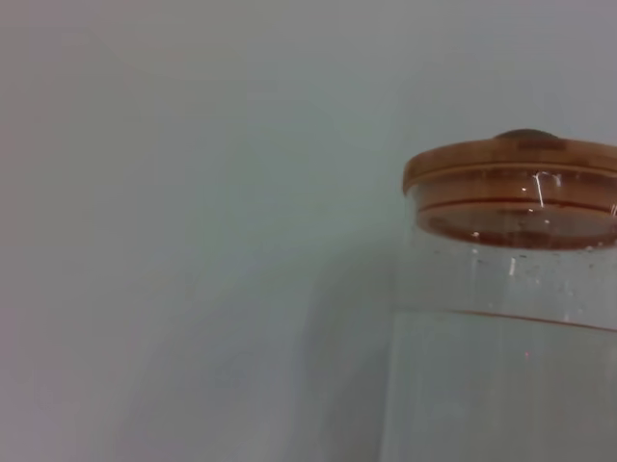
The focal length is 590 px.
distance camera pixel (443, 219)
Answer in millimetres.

Roughly 341 mm.

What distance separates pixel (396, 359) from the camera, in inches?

Roughly 13.8 in from the viewpoint.

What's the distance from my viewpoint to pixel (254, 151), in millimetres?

The camera is 454 mm from pixel (254, 151).

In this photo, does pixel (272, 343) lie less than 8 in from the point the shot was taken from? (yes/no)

no

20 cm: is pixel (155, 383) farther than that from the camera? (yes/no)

yes

